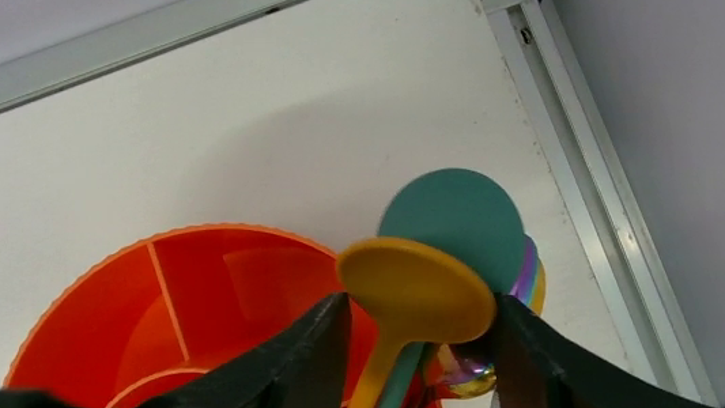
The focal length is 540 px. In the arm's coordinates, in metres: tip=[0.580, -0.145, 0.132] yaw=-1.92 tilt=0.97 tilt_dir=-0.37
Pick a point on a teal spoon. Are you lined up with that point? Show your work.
Teal spoon: at (457, 212)
Where the gripper would land if lowered straight down: (418, 305)
Error right in the picture ≈ 0.010 m
Error up in the picture ≈ 0.023 m
Picture right, in the arm's axes = (cos(yaw), sin(yaw)) = (cos(-1.92), sin(-1.92)) = (-0.342, -0.940)
Picture up, in the arm's axes = (-sin(yaw), cos(yaw)) = (0.940, -0.342)
Move = error right · picture right + error up · picture up = 0.010 · (-0.342, -0.940) + 0.023 · (0.940, -0.342) = (0.018, -0.017) m
Target = tip + move = (0.580, -0.145) + (0.018, -0.017) = (0.598, -0.162) m
Length of the move = √(0.018² + (-0.017)²) = 0.025 m
Lined up (within 0.02 m)? 0.025 ≥ 0.02, so no
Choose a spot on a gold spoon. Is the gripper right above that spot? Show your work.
Gold spoon: at (396, 280)
Where the gripper would land if lowered straight down: (418, 305)
Error right in the picture ≈ -0.006 m
Error up in the picture ≈ 0.006 m
Picture right, in the arm's axes = (cos(yaw), sin(yaw)) = (cos(-1.92), sin(-1.92)) = (-0.342, -0.940)
Picture up, in the arm's axes = (-sin(yaw), cos(yaw)) = (0.940, -0.342)
Move = error right · picture right + error up · picture up = -0.006 · (-0.342, -0.940) + 0.006 · (0.940, -0.342) = (0.008, 0.004) m
Target = tip + move = (0.580, -0.145) + (0.008, 0.004) = (0.588, -0.141) m
Length of the move = √(0.008² + 0.004²) = 0.009 m
Lined up (within 0.02 m)? 0.009 < 0.02, so yes
